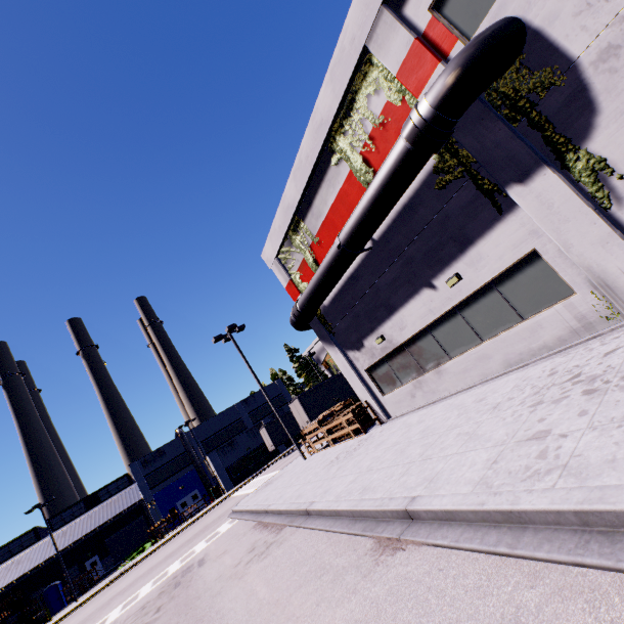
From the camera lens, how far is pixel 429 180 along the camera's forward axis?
9.83 meters

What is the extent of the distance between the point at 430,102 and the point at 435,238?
3.83 meters

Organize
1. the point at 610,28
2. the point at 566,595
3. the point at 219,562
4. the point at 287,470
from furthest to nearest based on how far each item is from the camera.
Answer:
the point at 287,470, the point at 219,562, the point at 610,28, the point at 566,595

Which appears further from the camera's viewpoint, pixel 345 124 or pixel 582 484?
pixel 345 124

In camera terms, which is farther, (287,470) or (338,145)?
(287,470)

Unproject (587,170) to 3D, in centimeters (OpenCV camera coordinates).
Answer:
(587, -301, 698)

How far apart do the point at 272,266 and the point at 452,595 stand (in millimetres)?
16186

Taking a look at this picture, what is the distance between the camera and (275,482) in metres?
19.5

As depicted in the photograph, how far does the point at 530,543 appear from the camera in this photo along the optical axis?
11.2 ft

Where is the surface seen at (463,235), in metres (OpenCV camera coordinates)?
(4.46, -2.23, 9.61)

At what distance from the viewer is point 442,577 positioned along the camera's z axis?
389 centimetres

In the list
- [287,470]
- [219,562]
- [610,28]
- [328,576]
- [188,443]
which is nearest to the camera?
[328,576]

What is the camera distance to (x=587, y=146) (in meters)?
6.93

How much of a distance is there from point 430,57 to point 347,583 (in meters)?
11.5

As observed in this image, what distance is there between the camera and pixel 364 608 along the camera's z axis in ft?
14.0

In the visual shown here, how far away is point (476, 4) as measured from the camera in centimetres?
762

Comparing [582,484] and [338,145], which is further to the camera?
[338,145]

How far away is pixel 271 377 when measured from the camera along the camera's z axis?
3045 inches

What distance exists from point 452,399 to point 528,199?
617cm

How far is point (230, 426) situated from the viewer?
50825mm

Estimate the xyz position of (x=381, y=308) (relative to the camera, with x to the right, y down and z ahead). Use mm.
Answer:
(2805, -144, 13267)

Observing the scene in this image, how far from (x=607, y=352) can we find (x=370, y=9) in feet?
34.0

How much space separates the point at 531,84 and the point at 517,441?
24.5 ft
